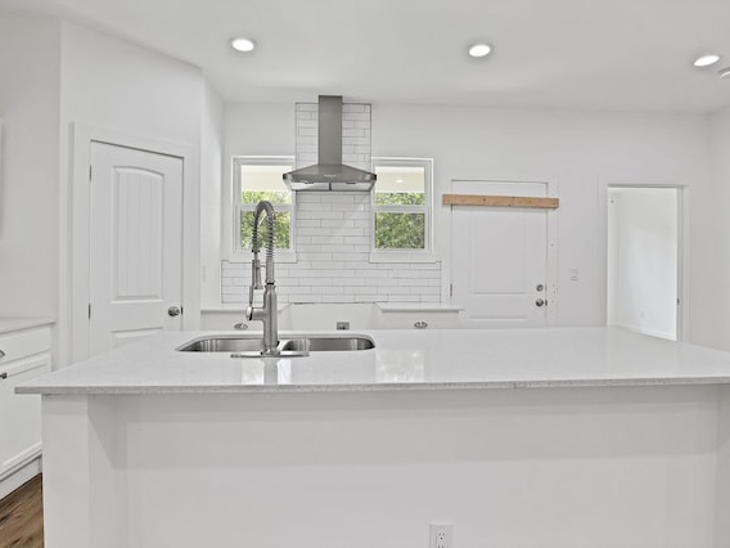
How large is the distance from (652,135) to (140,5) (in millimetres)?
4633

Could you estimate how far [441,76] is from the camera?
362 centimetres

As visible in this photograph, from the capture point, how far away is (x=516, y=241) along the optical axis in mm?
4373

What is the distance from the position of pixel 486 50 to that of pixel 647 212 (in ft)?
12.8

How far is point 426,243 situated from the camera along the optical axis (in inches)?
169

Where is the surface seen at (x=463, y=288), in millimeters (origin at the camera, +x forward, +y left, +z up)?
(4298, -961, -145)

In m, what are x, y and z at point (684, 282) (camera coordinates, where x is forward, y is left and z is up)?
(4.49, -3.23, -0.08)

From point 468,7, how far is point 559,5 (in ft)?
1.81

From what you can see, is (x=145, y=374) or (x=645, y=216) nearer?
(x=145, y=374)

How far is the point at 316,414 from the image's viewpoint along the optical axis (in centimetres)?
142

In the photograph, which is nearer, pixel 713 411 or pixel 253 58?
pixel 713 411

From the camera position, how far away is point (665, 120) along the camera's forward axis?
447 cm

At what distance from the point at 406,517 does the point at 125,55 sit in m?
3.30

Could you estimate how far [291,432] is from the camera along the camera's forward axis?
1.41 m

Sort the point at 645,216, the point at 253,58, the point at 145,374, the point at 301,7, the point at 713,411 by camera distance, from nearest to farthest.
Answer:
1. the point at 145,374
2. the point at 713,411
3. the point at 301,7
4. the point at 253,58
5. the point at 645,216

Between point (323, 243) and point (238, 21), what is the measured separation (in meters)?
1.95

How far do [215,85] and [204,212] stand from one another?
1.12m

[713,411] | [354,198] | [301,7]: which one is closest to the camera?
[713,411]

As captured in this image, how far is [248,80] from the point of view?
363cm

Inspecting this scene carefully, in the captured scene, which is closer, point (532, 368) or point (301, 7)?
point (532, 368)

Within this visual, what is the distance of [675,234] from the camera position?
465 centimetres

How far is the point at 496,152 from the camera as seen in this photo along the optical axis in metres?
4.31

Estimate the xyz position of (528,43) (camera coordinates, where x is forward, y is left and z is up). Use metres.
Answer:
(3.10, -1.15, 1.62)
